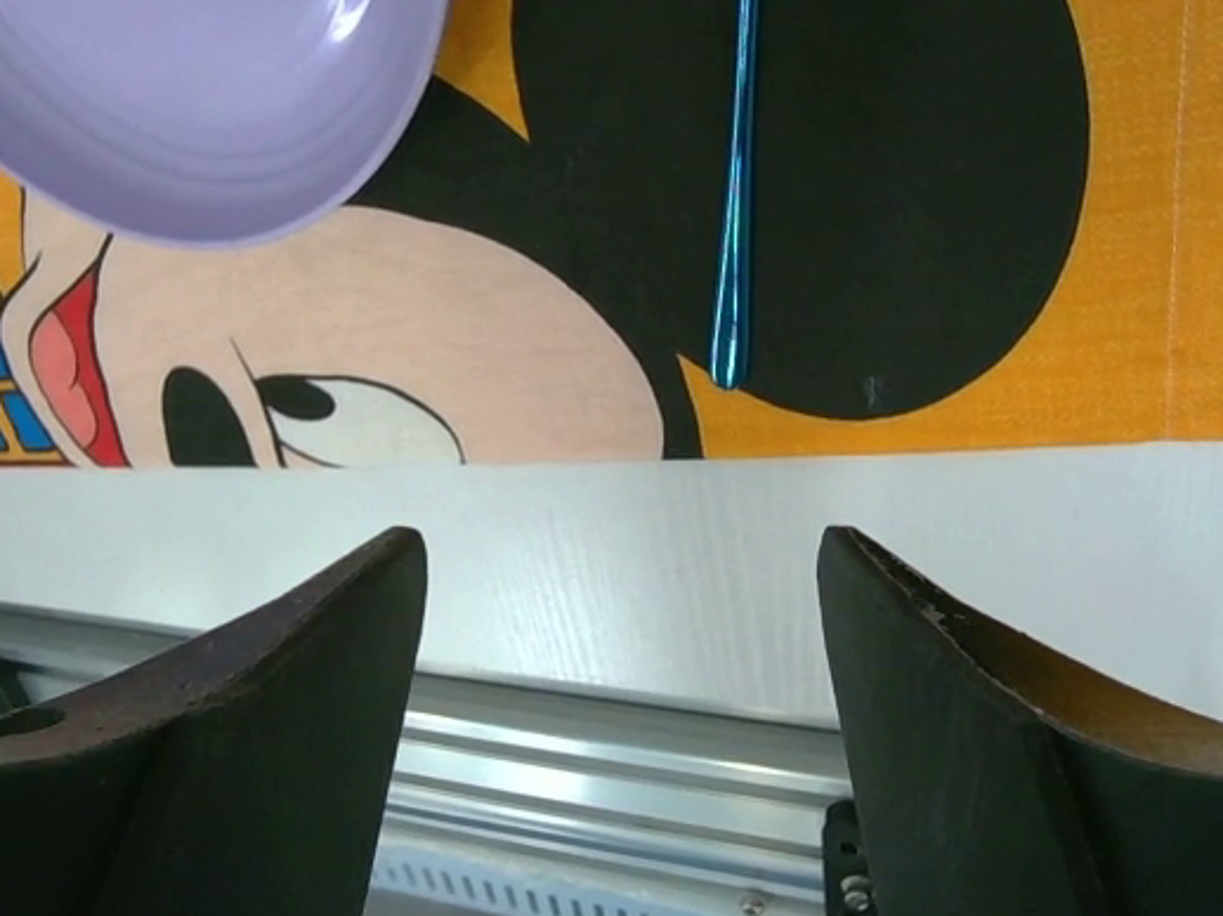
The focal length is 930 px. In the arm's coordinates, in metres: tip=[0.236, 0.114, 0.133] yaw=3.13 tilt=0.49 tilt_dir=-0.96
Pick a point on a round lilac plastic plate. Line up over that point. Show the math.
Round lilac plastic plate: pixel (171, 3)
Going straight down, the gripper lands at: (756, 289)
Error right in the image ~ -0.170 m
Error up in the image ~ 0.069 m
Image right, in the arm's axes = (cos(yaw), sin(yaw)) = (cos(3.13), sin(3.13)) = (-1.000, 0.012)
Image up, in the arm's axes = (-sin(yaw), cos(yaw)) = (-0.012, -1.000)
Move = error right * image right + error up * image up = -0.170 * (-1.000, 0.012) + 0.069 * (-0.012, -1.000) = (0.169, -0.071) m
Target = tip + move = (0.236, 0.114) + (0.169, -0.071) = (0.405, 0.043) m
Distance to move = sqrt(0.169**2 + (-0.071)**2) = 0.183 m
Lined up to begin with (within 0.02 m)? 0.183 >= 0.02, so no
